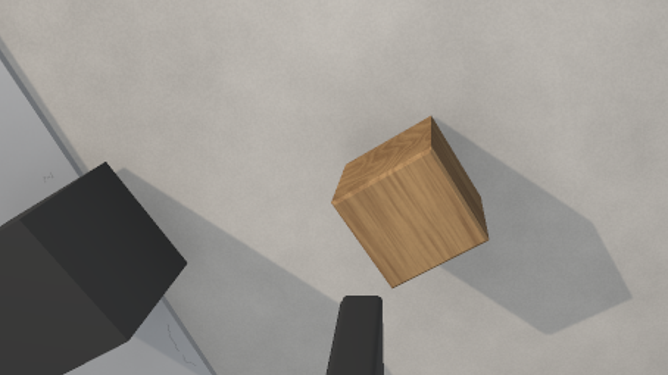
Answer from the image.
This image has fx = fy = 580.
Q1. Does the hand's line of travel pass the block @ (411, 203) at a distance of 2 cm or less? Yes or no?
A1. No

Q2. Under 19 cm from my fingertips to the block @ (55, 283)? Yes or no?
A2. Yes

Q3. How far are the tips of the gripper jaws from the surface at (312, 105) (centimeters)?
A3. Looks like 10.0 cm.

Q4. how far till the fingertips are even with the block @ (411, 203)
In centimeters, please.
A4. The block @ (411, 203) is 3.6 cm ahead.

